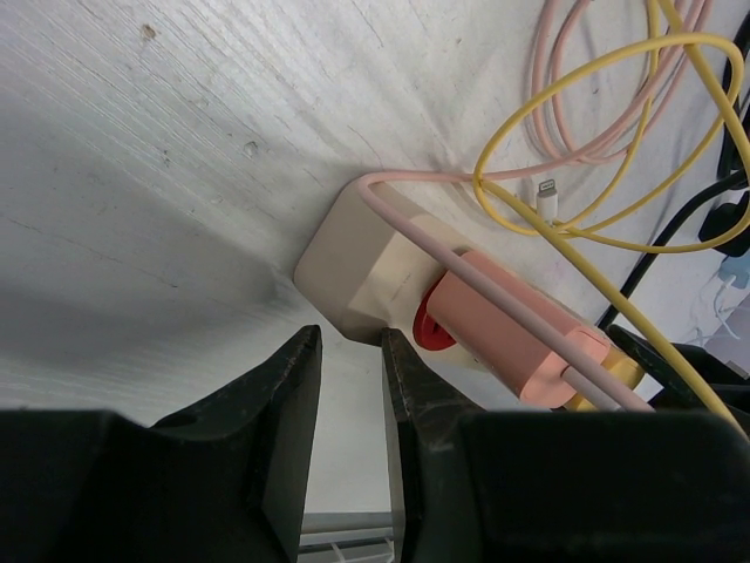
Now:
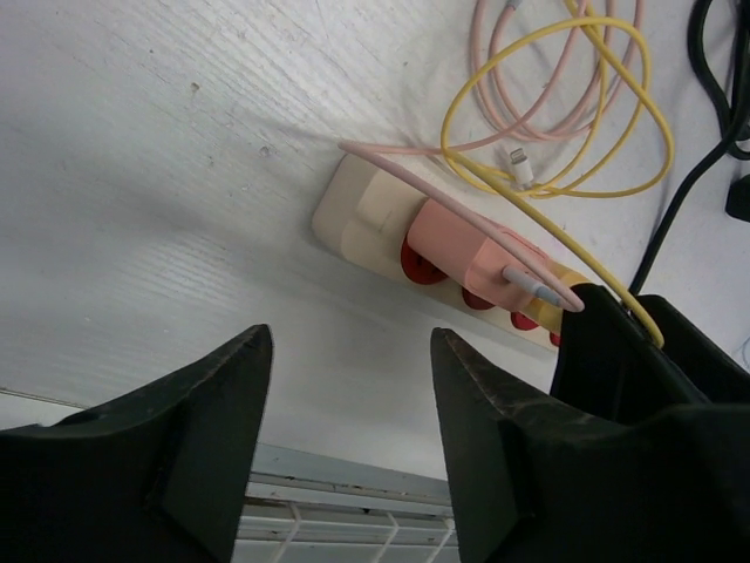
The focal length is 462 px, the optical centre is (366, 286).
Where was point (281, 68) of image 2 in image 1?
[293, 22]
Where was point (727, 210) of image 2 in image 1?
[699, 235]
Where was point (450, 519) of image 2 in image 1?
[395, 541]
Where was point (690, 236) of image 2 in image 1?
[665, 261]
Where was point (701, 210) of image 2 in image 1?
[681, 236]
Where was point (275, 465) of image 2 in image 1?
hidden
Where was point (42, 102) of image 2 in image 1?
out of view
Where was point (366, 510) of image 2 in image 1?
[310, 546]
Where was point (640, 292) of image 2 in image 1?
[612, 315]
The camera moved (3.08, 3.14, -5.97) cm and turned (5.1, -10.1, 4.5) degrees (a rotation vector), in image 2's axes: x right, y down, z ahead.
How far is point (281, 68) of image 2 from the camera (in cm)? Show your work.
Same point in image 1: (293, 22)
Lens distortion: small
Corrected for the turn = (293, 22) rotated by (-5.1, 10.1, -4.5) degrees = (359, 81)
Parallax in x = 359 - 281 = 78 px
Pixels from centre = 359 - 366 = -7 px
Depth = (focal length · move right - pixels from centre · move ahead) / parallax = (462 · 3.08 - (-7) · (-5.97)) / 78 = (1422.96 - 41.79) / 78 = 1381.17 / 78 = 17.7 cm
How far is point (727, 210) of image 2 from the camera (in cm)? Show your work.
Same point in image 1: (699, 235)
Lens distortion: small
Corrected for the turn = (699, 235) rotated by (-5.1, 10.1, -4.5) degrees = (834, 238)
Parallax in x = 834 - 727 = 107 px
Pixels from centre = 834 - 366 = 468 px
Depth = (focal length · move right - pixels from centre · move ahead) / parallax = (462 · 3.08 - 468 · (-5.97)) / 107 = (1422.96 - (-2793.96)) / 107 = 4216.92 / 107 = 39.4 cm
